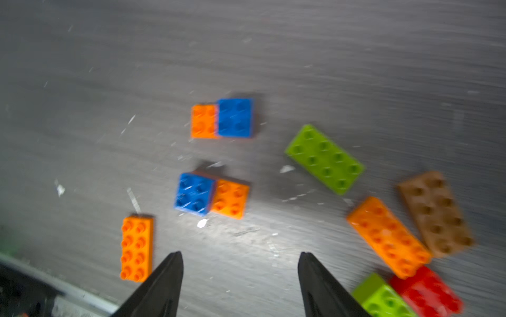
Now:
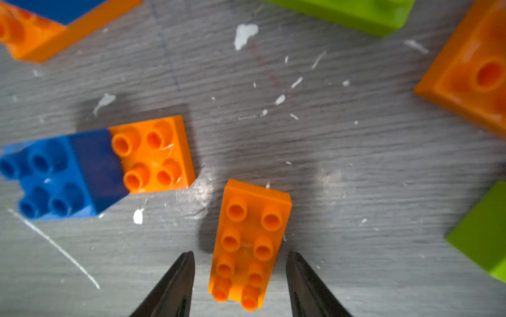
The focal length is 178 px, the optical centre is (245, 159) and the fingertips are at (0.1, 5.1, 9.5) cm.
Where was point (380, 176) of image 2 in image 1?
[326, 249]
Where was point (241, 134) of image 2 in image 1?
[271, 205]
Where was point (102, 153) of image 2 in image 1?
[212, 190]
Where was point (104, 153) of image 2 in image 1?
[214, 190]
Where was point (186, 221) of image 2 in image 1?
[226, 235]
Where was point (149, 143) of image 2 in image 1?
[233, 193]
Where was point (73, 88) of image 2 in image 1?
[204, 154]
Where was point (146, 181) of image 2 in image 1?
[221, 208]
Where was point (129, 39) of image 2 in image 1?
[239, 148]
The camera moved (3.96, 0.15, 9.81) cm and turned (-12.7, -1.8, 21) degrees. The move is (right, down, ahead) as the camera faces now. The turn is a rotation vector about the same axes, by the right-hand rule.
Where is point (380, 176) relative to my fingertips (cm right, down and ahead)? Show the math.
Match in image 1: (326, 249)
Lens distortion: small
Corrected for the turn = (326, 249) rotated by (12.7, 1.8, -21) degrees = (346, 172)
Disparity in x = 346 - 380 = -34 px
Pixels from centre = 346 - 245 = 101 px
Depth = (focal length * move right - pixels from centre * move ahead) / disparity = (178 * 3.96 - 101 * 9.81) / (-34) = (704.88 - 990.81) / (-34) = -285.93 / (-34) = 8.4 cm
Right of the camera = (x - centre x) * depth / focal length = (380 - 245) * 8.4 / 178 = 6.4 cm
Down from the camera = (y - centre y) * depth / focal length = (176 - 159) * 8.4 / 178 = 0.8 cm
Offset = (right, down, depth) - fingertips = (6.4, 0.8, 8.4) - (0.1, 5.1, 9.5) = (6.3, -4.3, -1.1) cm
Between the fingers? no
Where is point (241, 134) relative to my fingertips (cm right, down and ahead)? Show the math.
Match in image 1: (271, 205)
Lens distortion: small
Corrected for the turn = (271, 205) rotated by (12.7, 1.8, -21) degrees = (283, 153)
Disparity in x = 283 - 241 = 42 px
Pixels from centre = 283 - 245 = 38 px
Depth = (focal length * move right - pixels from centre * move ahead) / disparity = (178 * 3.96 - 38 * 9.81) / 42 = (704.88 - 372.78) / 42 = 332.1 / 42 = 7.9 cm
Right of the camera = (x - centre x) * depth / focal length = (241 - 245) * 7.9 / 178 = -0.2 cm
Down from the camera = (y - centre y) * depth / focal length = (134 - 159) * 7.9 / 178 = -1.1 cm
Offset = (right, down, depth) - fingertips = (-0.2, -1.1, 7.9) - (0.1, 5.1, 9.5) = (-0.3, -6.2, -1.6) cm
Between the fingers? no
